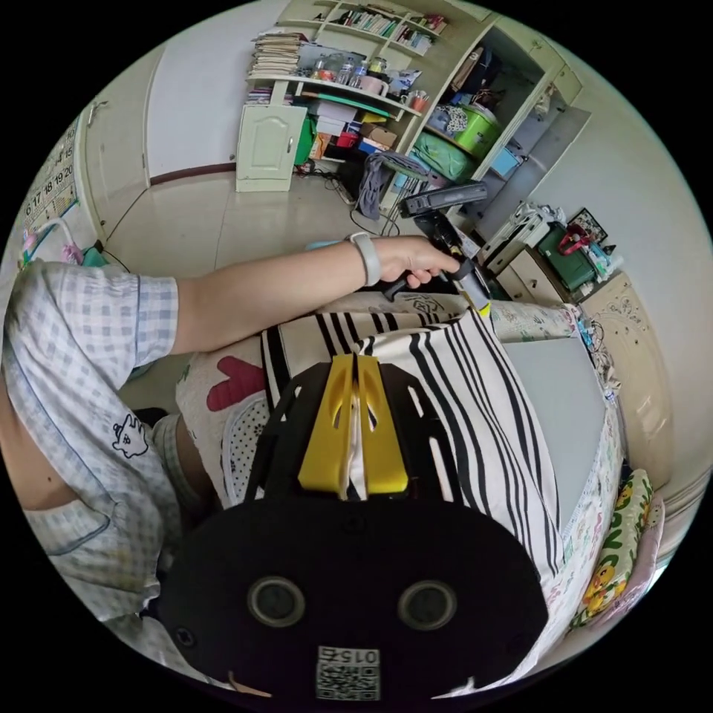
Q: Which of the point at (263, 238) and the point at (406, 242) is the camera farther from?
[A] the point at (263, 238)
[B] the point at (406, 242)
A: [A]
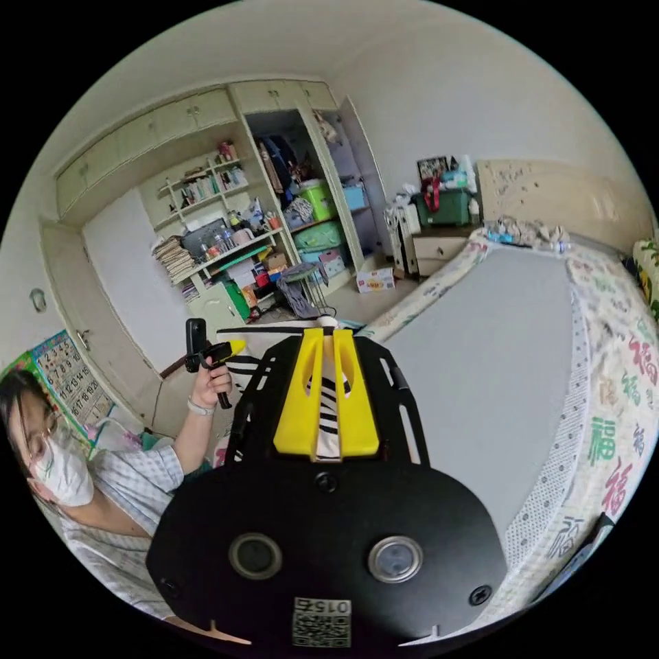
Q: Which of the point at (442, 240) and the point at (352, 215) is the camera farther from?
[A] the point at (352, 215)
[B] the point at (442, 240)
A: [A]
